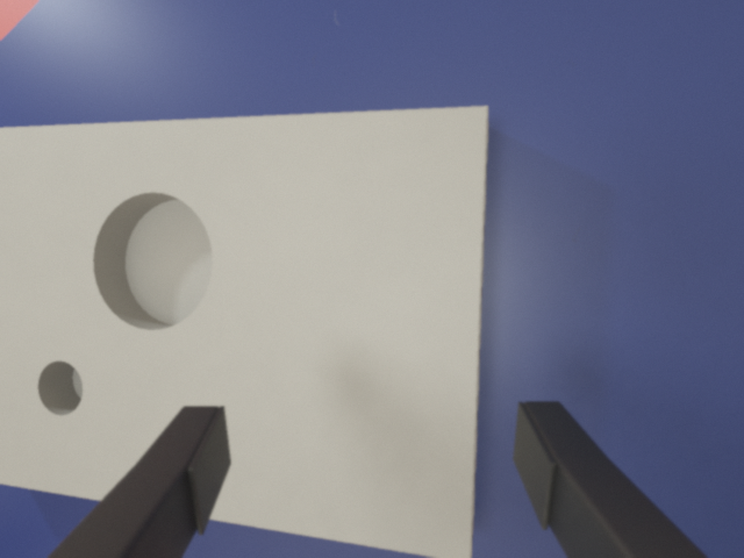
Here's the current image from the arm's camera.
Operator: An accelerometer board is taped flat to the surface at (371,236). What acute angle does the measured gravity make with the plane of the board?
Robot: 90°
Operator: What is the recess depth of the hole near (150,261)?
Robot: 17 millimeters
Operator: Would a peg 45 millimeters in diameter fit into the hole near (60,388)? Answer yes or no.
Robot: No
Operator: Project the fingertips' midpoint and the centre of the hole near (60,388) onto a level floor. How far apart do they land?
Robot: 138 millimeters
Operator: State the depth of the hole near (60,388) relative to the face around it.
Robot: 17 millimeters
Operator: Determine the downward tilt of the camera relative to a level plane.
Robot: 76°
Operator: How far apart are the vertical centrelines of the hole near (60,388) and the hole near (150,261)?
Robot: 64 millimeters
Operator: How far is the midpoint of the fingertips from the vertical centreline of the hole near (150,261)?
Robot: 104 millimeters
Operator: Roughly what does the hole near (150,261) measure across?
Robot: 51 millimeters
